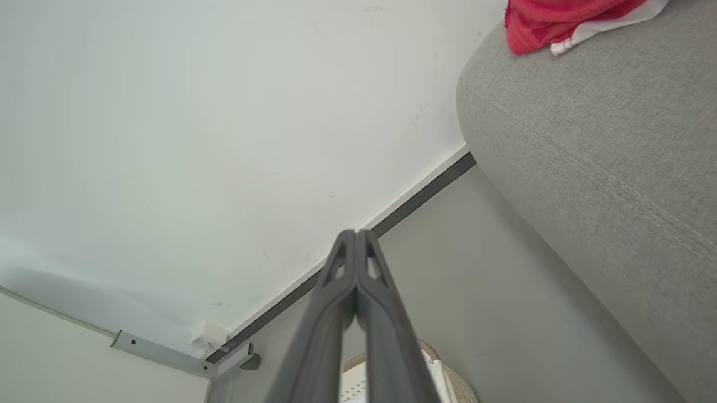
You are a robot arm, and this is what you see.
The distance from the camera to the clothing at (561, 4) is 24.2 centimetres.
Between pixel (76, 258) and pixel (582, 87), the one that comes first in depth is pixel (582, 87).
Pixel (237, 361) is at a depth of 91.0 centimetres.
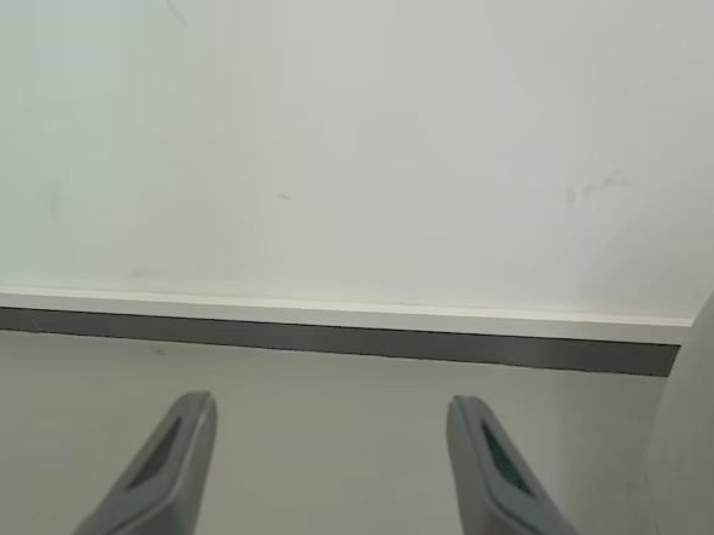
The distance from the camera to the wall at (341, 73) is 55.4 centimetres.
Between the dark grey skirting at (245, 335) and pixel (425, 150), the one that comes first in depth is pixel (425, 150).
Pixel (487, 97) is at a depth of 53.8 centimetres.
